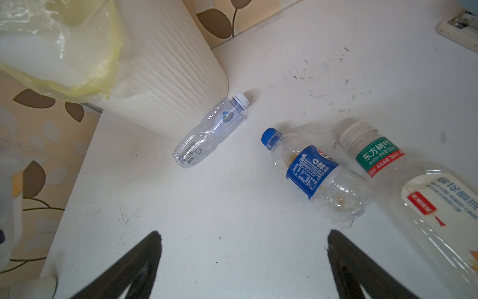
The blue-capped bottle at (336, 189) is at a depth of 185 mm.
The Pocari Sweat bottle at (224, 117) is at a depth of 319 mm.
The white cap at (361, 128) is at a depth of 209 mm.
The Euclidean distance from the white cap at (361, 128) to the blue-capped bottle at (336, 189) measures 83 mm.
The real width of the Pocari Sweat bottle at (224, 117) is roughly 55 mm.
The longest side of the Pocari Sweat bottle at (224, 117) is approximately 181 mm.
